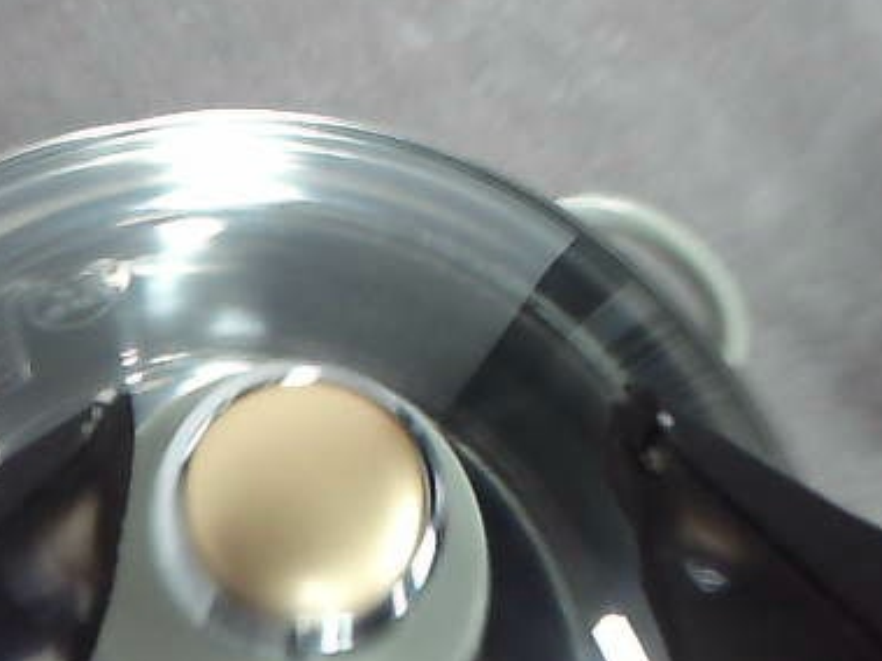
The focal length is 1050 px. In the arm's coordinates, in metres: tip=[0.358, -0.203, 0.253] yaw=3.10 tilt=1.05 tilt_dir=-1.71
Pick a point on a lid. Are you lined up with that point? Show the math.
Lid: at (371, 350)
Spot straight below the gripper: (337, 546)
Offset right in the image ≈ 0.018 m
Offset up in the image ≈ 0.090 m
Image right, in the arm's axes = (cos(yaw), sin(yaw)) = (cos(3.10), sin(3.10)) = (-0.999, 0.042)
Image up, in the arm's axes = (-sin(yaw), cos(yaw)) = (-0.042, -0.999)
Move = offset right × image right + offset up × image up = 0.018 × (-0.999, 0.042) + 0.090 × (-0.042, -0.999) = (-0.022, -0.089) m
New position = tip + move = (0.358, -0.203) + (-0.022, -0.089) = (0.336, -0.292) m
Length of the move = √((-0.022)² + (-0.089)²) = 0.092 m
Lined up (within 0.02 m)? 0.092 ≥ 0.02, so no
